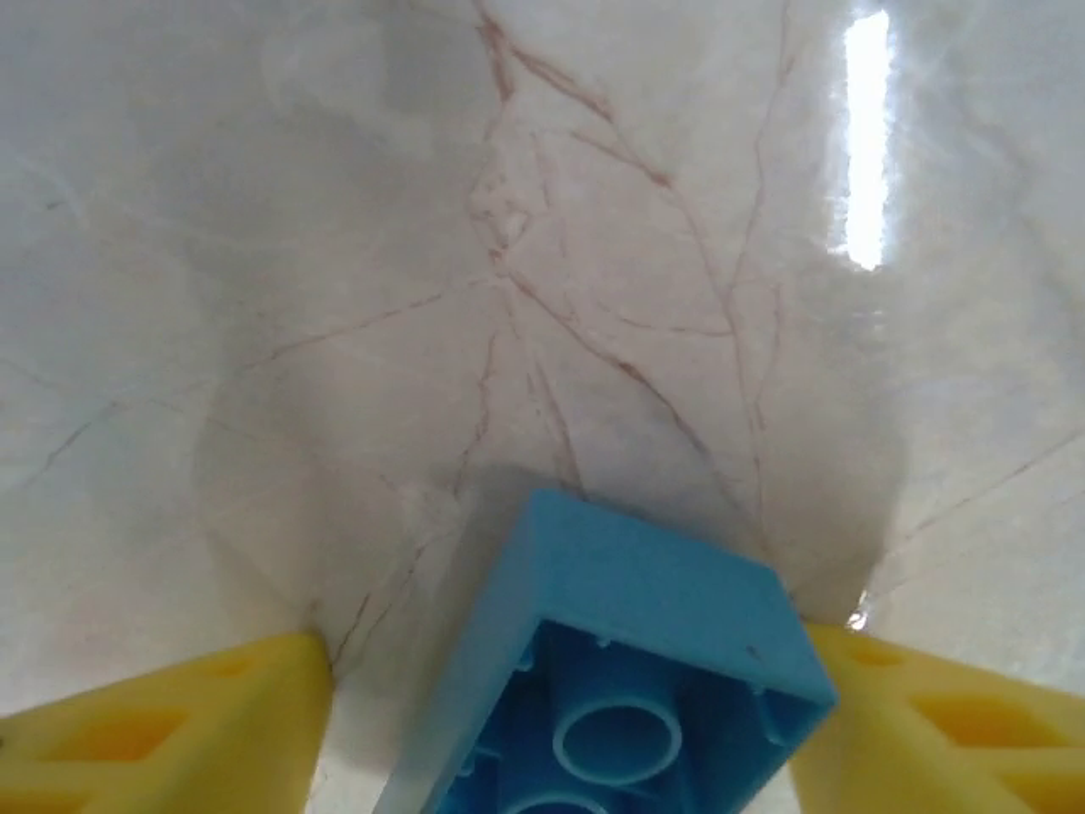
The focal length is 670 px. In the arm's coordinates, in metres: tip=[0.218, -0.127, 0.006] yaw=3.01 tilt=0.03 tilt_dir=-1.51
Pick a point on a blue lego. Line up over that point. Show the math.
Blue lego: pixel (634, 670)
Where the gripper would land: (545, 660)
Error right in the image ~ 0.009 m
Error up in the image ~ 0.018 m
Image right, in the arm's axes = (cos(yaw), sin(yaw)) = (cos(3.01), sin(3.01)) = (-0.991, 0.131)
Image up, in the arm's axes = (-sin(yaw), cos(yaw)) = (-0.131, -0.991)
Move = error right * image right + error up * image up = 0.009 * (-0.991, 0.131) + 0.018 * (-0.131, -0.991) = (-0.011, -0.017) m
New position = tip + move = (0.218, -0.127) + (-0.011, -0.017) = (0.207, -0.144) m
Length of the move = sqrt((-0.011)**2 + (-0.017)**2) = 0.02025 m
Lined up before the move (within 0.02 m)? 0.02025 >= 0.02, so no
